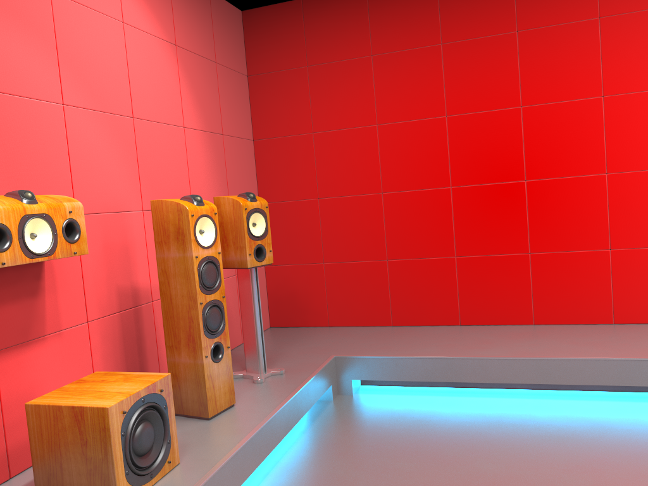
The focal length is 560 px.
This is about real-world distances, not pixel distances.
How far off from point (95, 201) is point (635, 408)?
2952 millimetres

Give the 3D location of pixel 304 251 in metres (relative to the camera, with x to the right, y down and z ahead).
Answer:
(-0.15, 0.07, 4.38)

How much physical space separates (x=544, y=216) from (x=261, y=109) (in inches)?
88.0

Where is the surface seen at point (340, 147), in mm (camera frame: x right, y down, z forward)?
(126, -719, 4210)

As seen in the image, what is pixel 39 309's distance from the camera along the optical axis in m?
2.34

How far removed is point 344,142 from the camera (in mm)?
4197

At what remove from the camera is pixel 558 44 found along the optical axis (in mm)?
3690

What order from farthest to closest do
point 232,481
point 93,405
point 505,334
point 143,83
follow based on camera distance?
point 505,334 → point 143,83 → point 232,481 → point 93,405

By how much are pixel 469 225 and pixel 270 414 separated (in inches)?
81.9

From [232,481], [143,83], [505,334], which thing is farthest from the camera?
[505,334]

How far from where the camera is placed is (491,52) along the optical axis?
3.82 meters

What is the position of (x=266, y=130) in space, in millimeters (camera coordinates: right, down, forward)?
(-452, -883, 4385)

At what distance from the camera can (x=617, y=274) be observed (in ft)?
12.2

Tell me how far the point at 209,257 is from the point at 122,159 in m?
0.75

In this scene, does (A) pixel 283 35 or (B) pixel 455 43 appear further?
(A) pixel 283 35

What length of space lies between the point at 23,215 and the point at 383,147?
2658 millimetres

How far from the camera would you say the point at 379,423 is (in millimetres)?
3046

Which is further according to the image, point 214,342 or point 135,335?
point 135,335

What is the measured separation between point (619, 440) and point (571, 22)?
2586 millimetres

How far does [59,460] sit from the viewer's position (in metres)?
1.91

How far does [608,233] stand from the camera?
146 inches

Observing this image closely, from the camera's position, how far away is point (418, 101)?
400 cm

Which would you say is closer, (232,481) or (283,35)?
(232,481)
